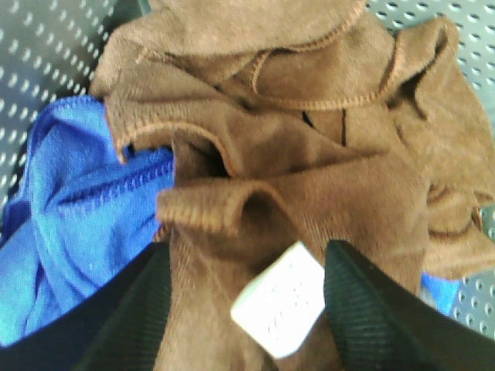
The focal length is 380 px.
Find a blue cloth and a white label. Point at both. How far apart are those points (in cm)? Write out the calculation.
Blue cloth: pixel (80, 216), depth: about 15.4 cm
White label: pixel (279, 307), depth: about 14.2 cm
Gap across the image: about 8.5 cm
Depth gap = 15.4 - 14.2 = 1.2 cm
Straight-line distance = sqrt(gap across the image^2 + depth gap^2) = sqrt(8.5^2 + 1.2^2) = 8.6 cm
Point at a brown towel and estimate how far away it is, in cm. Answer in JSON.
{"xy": [315, 127], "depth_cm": 20.8}
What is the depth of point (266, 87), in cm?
19.8
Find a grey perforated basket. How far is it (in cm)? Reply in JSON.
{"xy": [52, 39], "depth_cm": 14.8}
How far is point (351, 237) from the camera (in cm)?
16.0
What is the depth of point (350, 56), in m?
0.198
